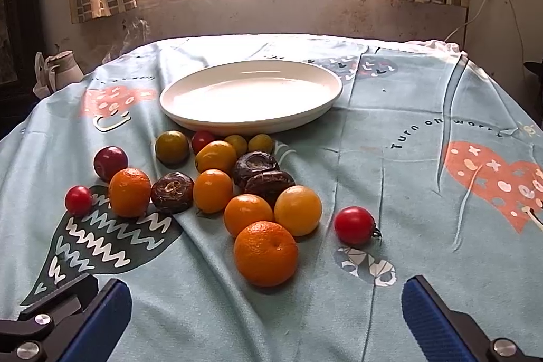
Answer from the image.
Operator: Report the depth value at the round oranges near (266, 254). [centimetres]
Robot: I'd estimate 20.7 cm.
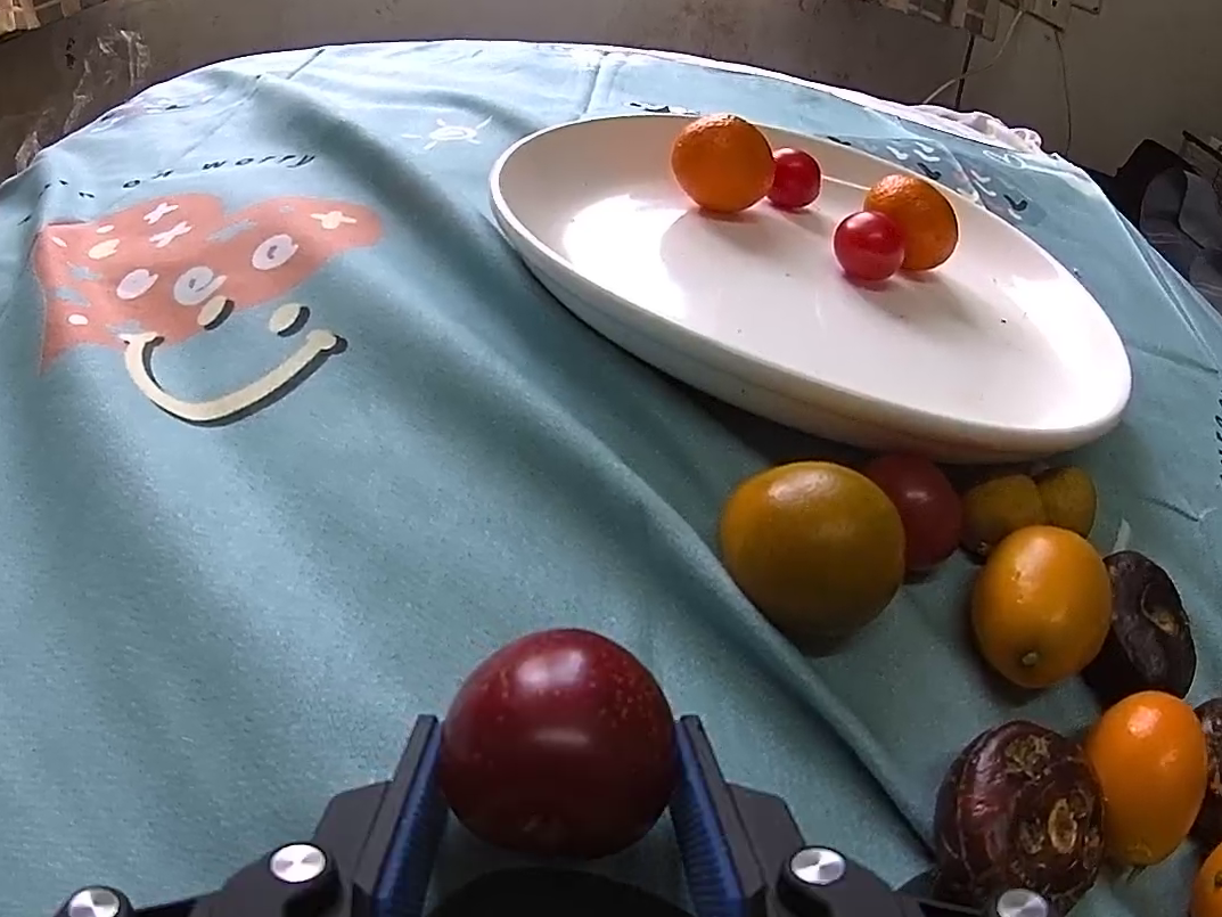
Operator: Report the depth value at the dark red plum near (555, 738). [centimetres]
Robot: I'd estimate 9.9 cm.
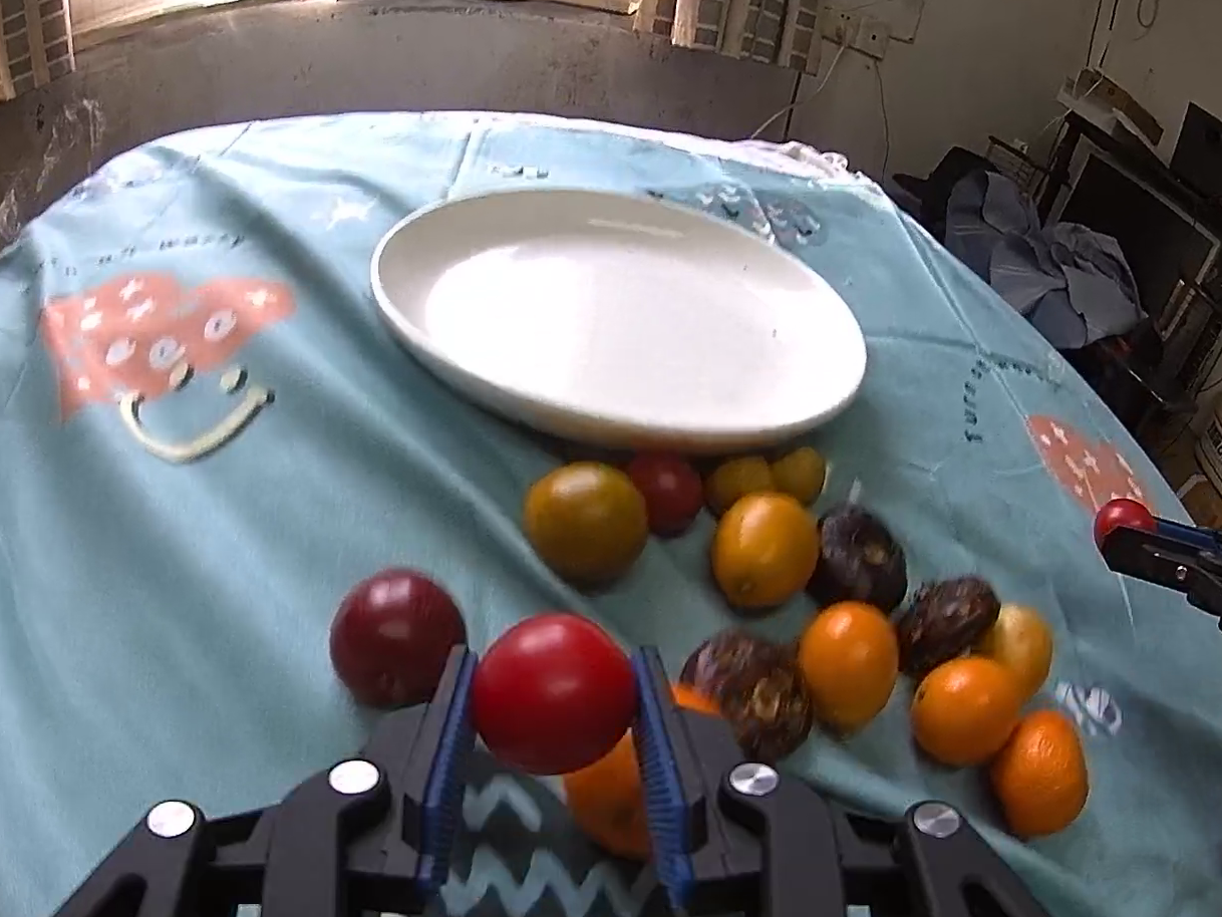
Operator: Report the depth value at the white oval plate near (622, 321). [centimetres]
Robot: I'd estimate 31.5 cm.
